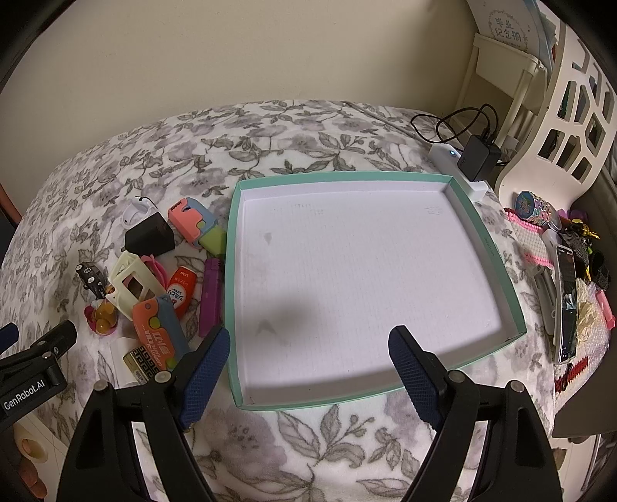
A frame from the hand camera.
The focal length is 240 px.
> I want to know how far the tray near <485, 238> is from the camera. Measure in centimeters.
The z-distance from the camera to the tray near <485, 238> is 22.5 centimeters.
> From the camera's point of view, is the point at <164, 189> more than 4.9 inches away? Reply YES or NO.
YES
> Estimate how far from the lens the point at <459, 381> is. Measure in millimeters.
The point at <459, 381> is at a depth of 63 millimeters.
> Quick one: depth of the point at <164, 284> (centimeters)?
The point at <164, 284> lies at roughly 20.1 centimeters from the camera.
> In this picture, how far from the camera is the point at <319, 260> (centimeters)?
Looking through the camera, the point at <319, 260> is about 23.1 centimeters away.
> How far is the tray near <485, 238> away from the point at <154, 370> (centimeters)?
As the crow flies, the tray near <485, 238> to the point at <154, 370> is 36.8 centimeters.
